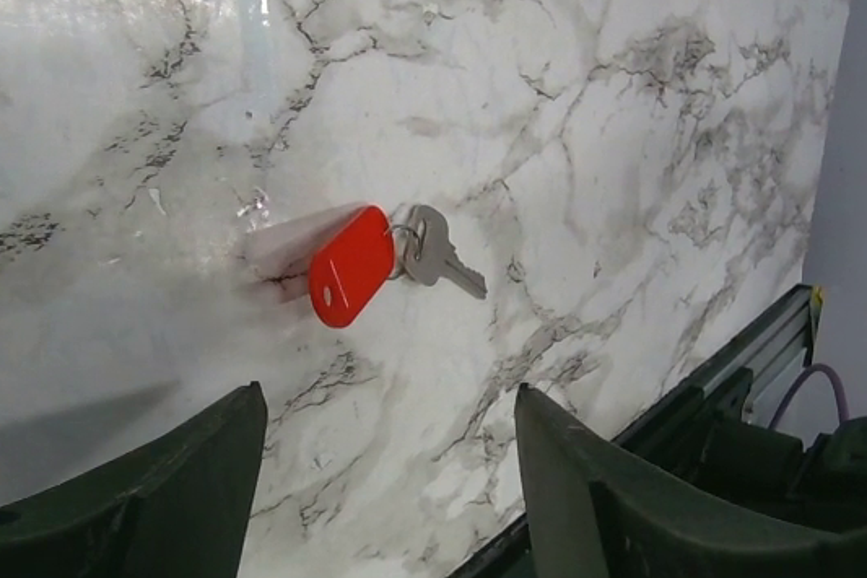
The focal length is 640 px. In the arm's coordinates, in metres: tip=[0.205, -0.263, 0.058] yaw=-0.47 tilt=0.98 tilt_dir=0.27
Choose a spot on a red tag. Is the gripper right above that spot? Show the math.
Red tag: at (352, 266)
Going straight down, the gripper lands at: (275, 361)
Gap right in the picture ≈ 0.017 m
Gap up in the picture ≈ 0.026 m
Picture right, in the arm's axes = (cos(yaw), sin(yaw)) = (cos(-0.47), sin(-0.47)) = (0.892, -0.453)
Picture up, in the arm's axes = (-sin(yaw), cos(yaw)) = (0.453, 0.892)
Move = gap right × picture right + gap up × picture up = 0.017 × (0.892, -0.453) + 0.026 × (0.453, 0.892) = (0.027, 0.015) m
Goal = tip + move = (0.205, -0.263) + (0.027, 0.015) = (0.232, -0.248) m
Distance to move = √(0.027² + 0.015²) = 0.031 m
Lined up (within 0.02 m)? 0.031 ≥ 0.02, so no
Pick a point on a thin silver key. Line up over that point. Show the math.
Thin silver key: at (431, 259)
Going straight down, the gripper lands at: (275, 361)
Gap right in the picture ≈ 0.062 m
Gap up in the picture ≈ 0.021 m
Picture right, in the arm's axes = (cos(yaw), sin(yaw)) = (cos(-0.47), sin(-0.47)) = (0.892, -0.453)
Picture up, in the arm's axes = (-sin(yaw), cos(yaw)) = (0.453, 0.892)
Move = gap right × picture right + gap up × picture up = 0.062 × (0.892, -0.453) + 0.021 × (0.453, 0.892) = (0.065, -0.009) m
Goal = tip + move = (0.205, -0.263) + (0.065, -0.009) = (0.270, -0.272) m
Distance to move = √(0.065² + (-0.009)²) = 0.066 m
Lined up before the move (within 0.02 m)? 0.066 ≥ 0.02, so no
